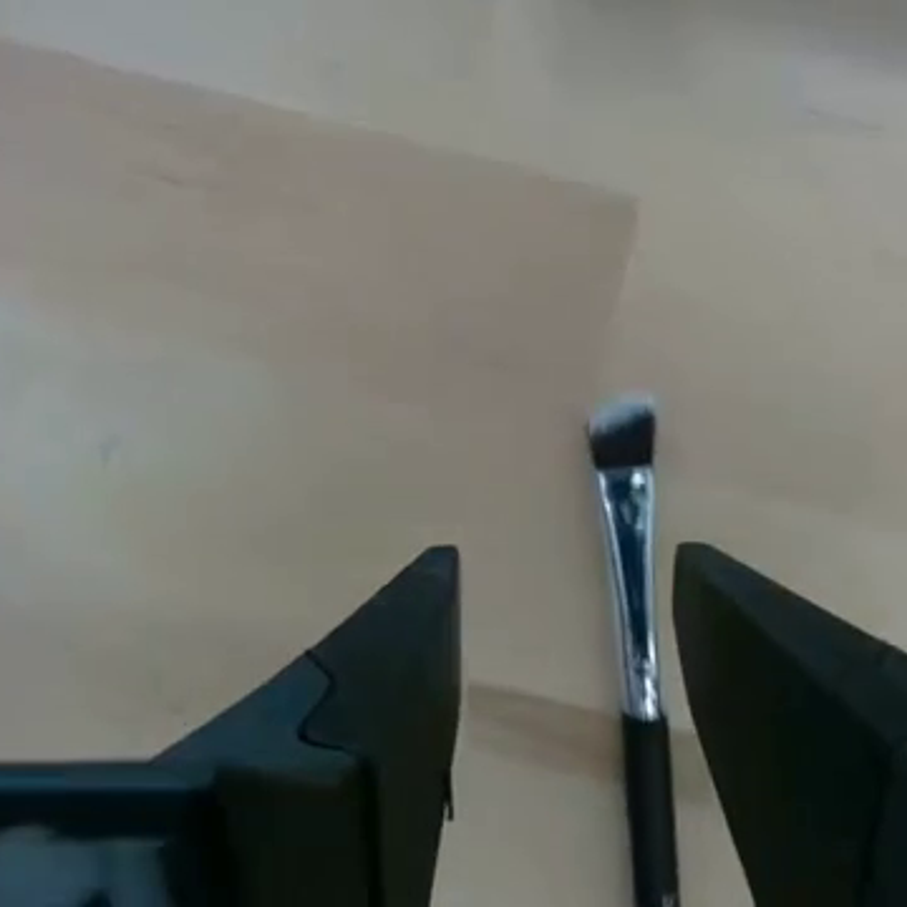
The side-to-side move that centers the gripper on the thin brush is 0.010 m right.
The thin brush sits 0.145 m from the camera.
